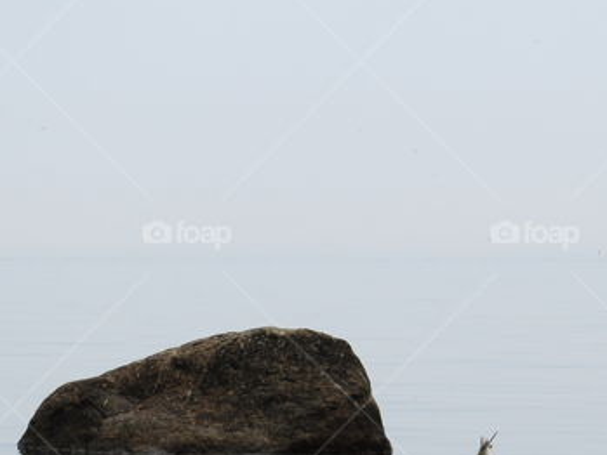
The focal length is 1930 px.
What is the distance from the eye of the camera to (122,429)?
2765 centimetres

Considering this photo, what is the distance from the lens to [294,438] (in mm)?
27782

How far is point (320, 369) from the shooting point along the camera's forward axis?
2835 cm

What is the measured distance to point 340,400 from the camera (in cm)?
2824

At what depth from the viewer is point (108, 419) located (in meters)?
27.9

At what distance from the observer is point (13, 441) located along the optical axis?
3053 centimetres

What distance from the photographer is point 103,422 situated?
27.9 m

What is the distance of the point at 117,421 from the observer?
2778 cm

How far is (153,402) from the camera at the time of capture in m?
28.0
